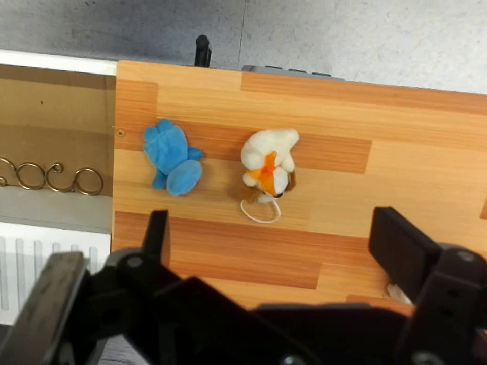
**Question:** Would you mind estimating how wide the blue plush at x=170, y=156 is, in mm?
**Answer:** 46 mm

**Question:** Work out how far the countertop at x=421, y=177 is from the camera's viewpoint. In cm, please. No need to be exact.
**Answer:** 35 cm

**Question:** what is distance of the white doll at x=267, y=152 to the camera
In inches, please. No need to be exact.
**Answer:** 13 in

